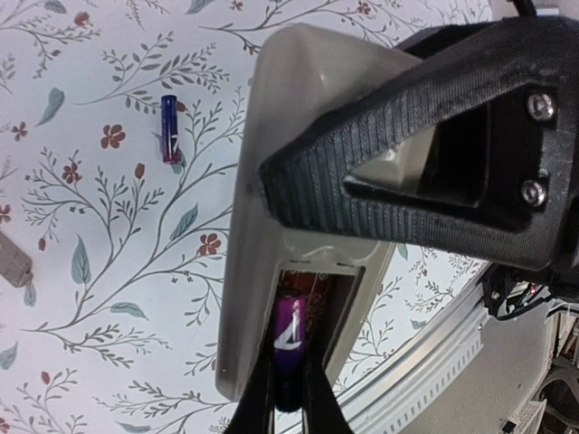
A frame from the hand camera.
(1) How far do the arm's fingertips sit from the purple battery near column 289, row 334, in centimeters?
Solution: 1.9 centimeters
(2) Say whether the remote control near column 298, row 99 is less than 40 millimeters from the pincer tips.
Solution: No
